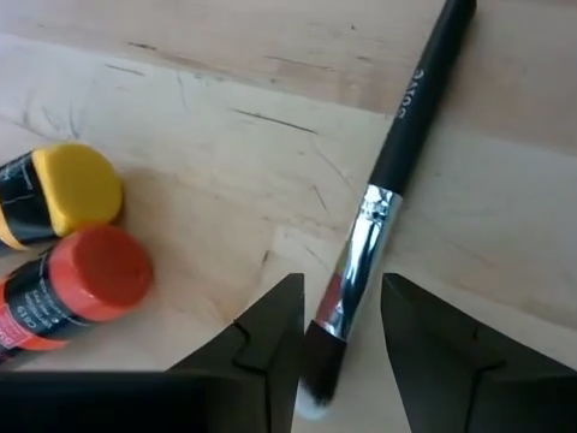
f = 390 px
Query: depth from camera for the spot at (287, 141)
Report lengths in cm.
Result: around 14.2 cm
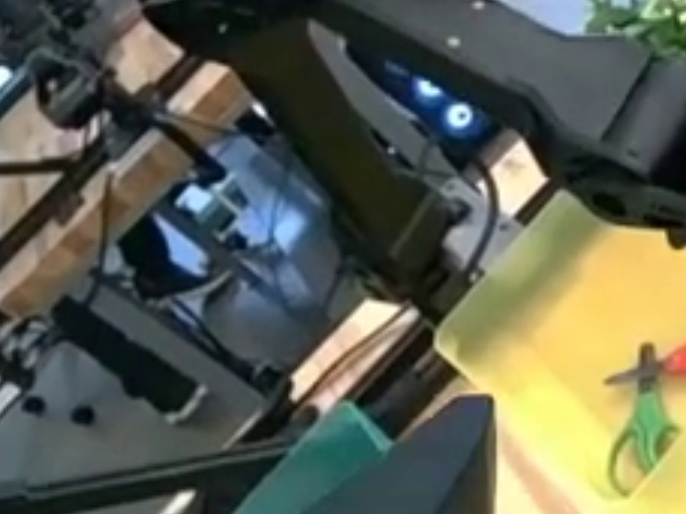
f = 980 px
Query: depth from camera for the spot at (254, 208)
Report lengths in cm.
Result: around 297.5 cm
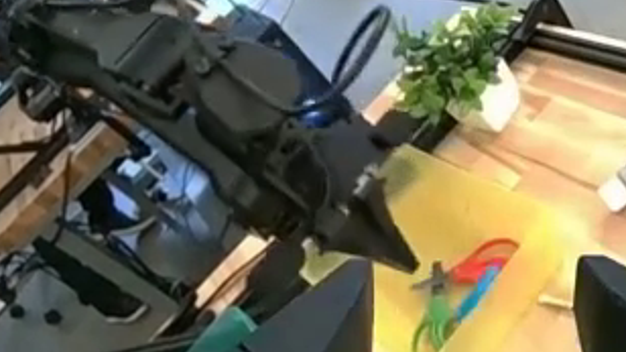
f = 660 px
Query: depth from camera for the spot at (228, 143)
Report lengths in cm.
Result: around 49.4 cm
